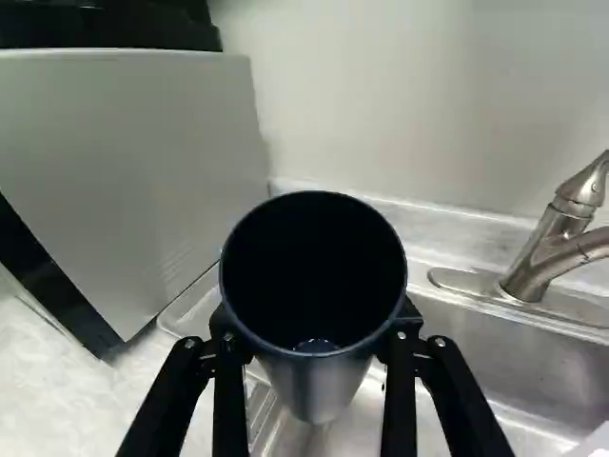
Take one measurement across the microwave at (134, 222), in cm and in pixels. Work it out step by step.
Real span ≈ 30.0 cm
Edge pixels: (134, 49), (134, 335)
Apparent span = 335 - 49 = 286 px
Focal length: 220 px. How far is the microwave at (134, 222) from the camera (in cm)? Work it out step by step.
Distance = focal length · real span / apparent span = 220 · 30.0 / 286 = 23.1 cm
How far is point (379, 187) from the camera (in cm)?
43.7
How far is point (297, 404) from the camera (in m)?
0.126
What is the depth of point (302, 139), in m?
0.446
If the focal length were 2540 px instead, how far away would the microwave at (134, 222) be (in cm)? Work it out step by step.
Distance = focal length · real span / apparent span = 2540 · 30.0 / 286 = 266.4 cm
